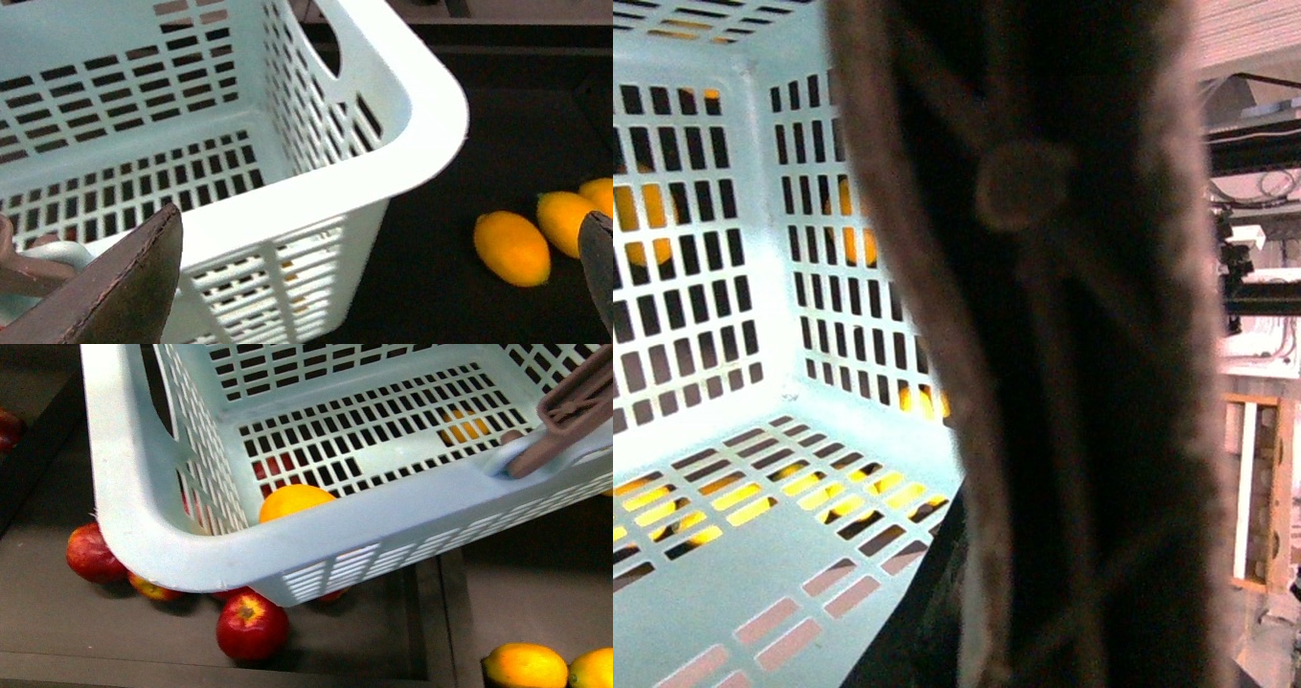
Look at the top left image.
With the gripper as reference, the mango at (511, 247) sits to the right.
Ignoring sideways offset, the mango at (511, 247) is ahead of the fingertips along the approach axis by 267 millimetres.
